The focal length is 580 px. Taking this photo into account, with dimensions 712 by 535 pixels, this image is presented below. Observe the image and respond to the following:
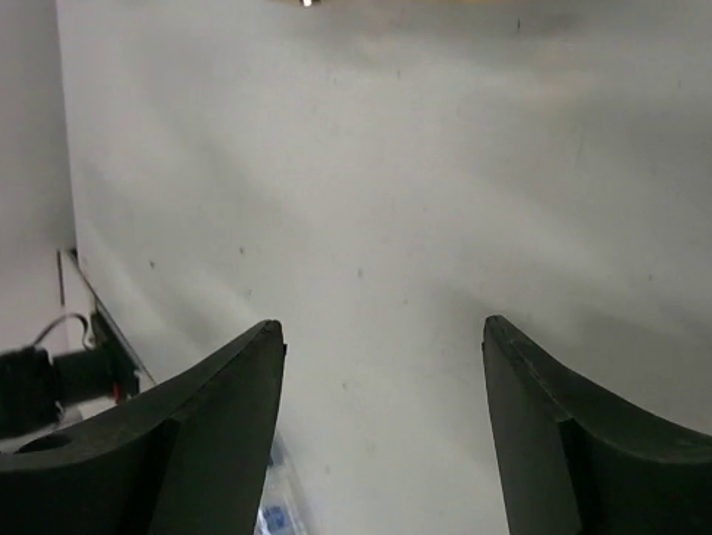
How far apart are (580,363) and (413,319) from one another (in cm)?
8.0

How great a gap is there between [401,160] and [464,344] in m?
0.08

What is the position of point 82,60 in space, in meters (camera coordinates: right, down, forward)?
(-0.294, -0.223, 0.644)

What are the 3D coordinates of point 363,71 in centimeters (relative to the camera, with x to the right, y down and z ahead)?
(0.3, -8.3, 24.3)

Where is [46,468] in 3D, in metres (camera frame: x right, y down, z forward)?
(-0.030, 0.020, 0.060)

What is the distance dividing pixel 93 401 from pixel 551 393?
0.71 m

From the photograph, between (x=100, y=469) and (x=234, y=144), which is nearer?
(x=100, y=469)

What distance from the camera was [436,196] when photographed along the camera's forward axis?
0.22 meters

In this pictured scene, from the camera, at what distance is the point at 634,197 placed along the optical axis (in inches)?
6.00

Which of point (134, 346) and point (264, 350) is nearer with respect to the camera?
point (264, 350)

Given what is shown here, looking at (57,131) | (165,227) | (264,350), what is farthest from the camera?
(57,131)

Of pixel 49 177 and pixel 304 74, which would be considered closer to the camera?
pixel 304 74

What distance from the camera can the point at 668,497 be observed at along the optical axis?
4.5cm

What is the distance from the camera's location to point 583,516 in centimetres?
6.6

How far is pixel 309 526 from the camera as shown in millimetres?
350

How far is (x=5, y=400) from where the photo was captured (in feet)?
2.01

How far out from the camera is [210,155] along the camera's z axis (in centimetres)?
39.2

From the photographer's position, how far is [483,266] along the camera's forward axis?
20.3 cm

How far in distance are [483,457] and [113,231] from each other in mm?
536

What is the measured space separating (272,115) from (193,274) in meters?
0.18

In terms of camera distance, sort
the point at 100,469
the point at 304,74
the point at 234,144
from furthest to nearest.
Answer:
1. the point at 234,144
2. the point at 304,74
3. the point at 100,469

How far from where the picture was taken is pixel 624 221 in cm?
15.6

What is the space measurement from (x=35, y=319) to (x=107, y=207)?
1.369ft
